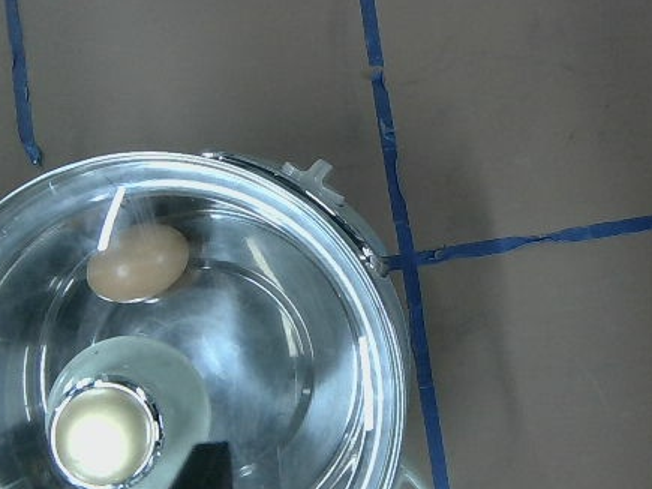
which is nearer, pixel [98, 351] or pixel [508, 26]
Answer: Pixel [98, 351].
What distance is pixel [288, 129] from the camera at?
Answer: The camera is 47.0cm from pixel [288, 129].
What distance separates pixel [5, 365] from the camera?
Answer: About 40.0cm.
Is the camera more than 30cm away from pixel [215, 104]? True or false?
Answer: true
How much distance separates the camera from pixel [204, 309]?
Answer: Depth: 43.5cm.
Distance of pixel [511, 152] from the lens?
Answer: Close to 45.6cm.
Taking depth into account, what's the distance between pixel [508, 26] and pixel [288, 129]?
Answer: approx 16.7cm
